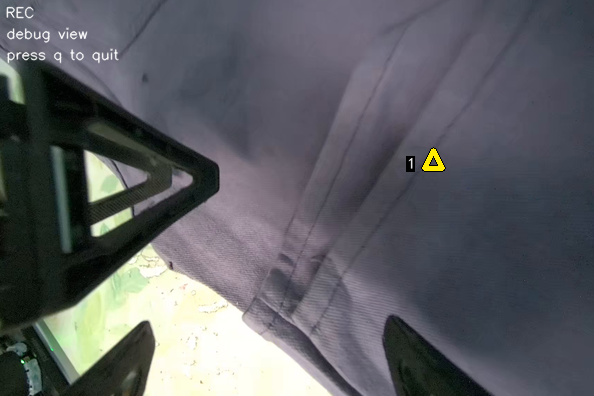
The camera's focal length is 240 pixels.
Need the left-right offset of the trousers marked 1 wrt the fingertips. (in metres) 0.085 to the right
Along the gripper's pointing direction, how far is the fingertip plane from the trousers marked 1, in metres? 0.050
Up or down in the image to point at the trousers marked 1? up
